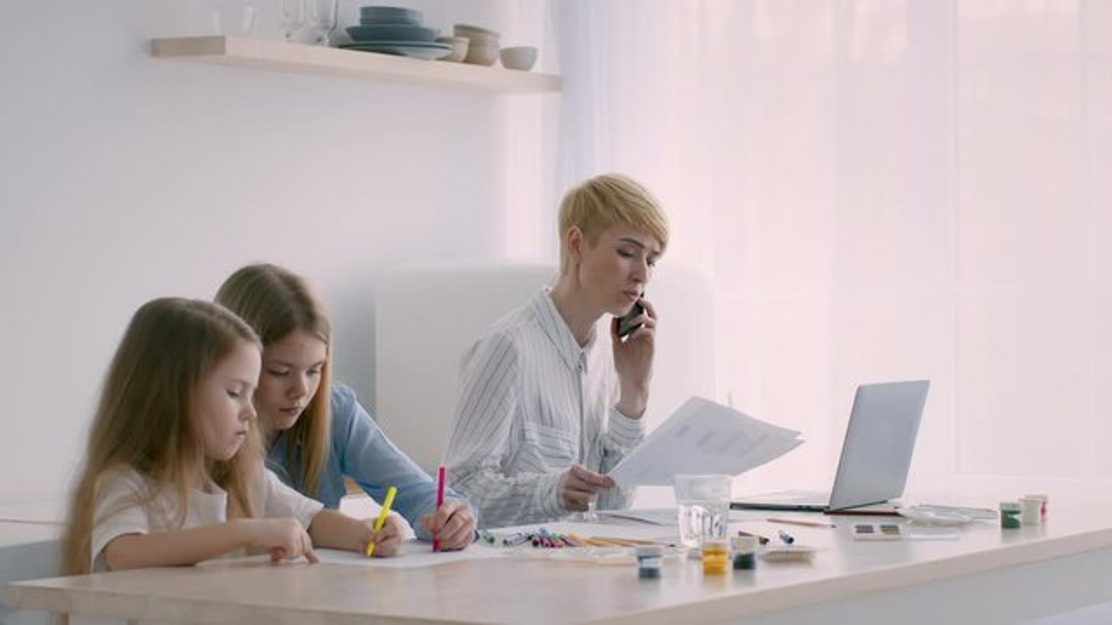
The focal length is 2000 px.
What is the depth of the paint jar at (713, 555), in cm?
236.1
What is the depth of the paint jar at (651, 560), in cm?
231.2
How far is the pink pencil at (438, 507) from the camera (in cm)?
269.7
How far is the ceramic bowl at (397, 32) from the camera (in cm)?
472.7
